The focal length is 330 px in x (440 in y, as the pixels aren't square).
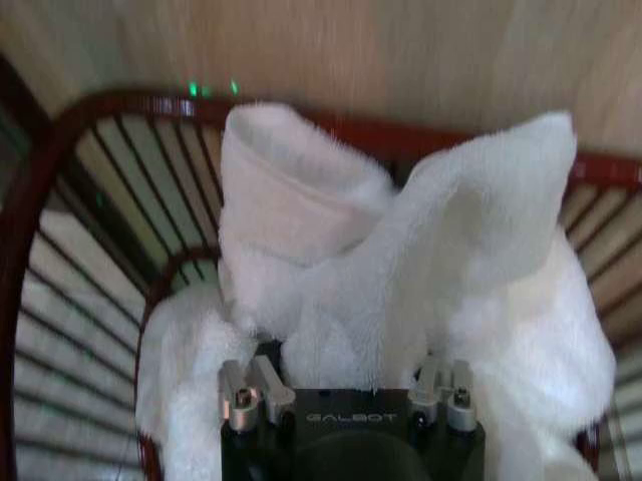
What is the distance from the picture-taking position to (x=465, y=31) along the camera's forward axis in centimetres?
18.0

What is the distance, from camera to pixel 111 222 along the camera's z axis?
0.372 m

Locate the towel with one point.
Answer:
(421, 272)

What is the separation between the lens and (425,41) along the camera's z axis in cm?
18.7

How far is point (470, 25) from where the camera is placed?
17.7 centimetres

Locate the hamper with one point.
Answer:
(60,140)
